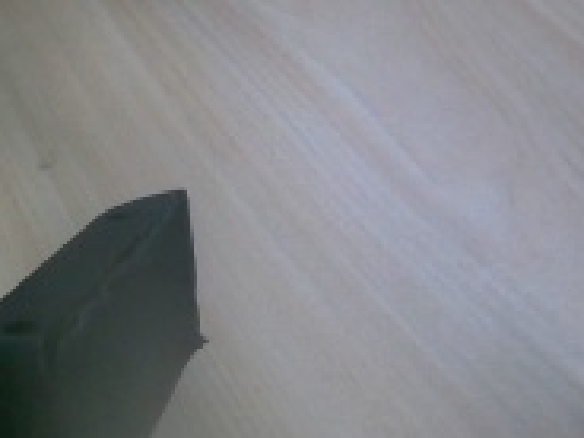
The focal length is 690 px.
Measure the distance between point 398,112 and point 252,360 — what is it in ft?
0.25

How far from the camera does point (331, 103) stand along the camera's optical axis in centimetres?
19.6

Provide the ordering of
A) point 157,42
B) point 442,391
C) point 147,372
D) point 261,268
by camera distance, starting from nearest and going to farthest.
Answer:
1. point 147,372
2. point 442,391
3. point 261,268
4. point 157,42

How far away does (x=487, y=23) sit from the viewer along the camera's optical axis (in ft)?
0.64

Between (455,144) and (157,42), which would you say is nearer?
(455,144)

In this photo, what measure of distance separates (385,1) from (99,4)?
0.309 ft

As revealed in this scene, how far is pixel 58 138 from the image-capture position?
0.698 ft

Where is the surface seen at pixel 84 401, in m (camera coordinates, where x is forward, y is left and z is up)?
(0.074, 0.020, -0.018)

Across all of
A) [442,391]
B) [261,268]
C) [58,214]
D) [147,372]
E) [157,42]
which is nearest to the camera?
[147,372]

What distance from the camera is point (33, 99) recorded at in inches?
8.71

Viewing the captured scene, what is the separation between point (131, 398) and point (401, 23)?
0.15 m

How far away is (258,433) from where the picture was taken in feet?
0.53

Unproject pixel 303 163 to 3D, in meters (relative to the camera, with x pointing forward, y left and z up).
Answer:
(0.190, -0.004, 0.015)

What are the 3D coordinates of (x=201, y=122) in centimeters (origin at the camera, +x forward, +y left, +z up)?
(20.3, 2.5, 2.8)

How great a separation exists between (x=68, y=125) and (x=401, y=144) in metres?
0.10

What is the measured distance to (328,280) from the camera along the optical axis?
0.17m

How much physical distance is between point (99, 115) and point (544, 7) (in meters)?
0.14

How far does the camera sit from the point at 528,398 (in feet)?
0.49

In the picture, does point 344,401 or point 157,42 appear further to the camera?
point 157,42

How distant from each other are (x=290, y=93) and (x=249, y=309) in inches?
2.56

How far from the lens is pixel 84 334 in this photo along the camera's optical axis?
7.3 centimetres

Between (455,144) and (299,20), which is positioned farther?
(299,20)

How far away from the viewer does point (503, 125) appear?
0.18m
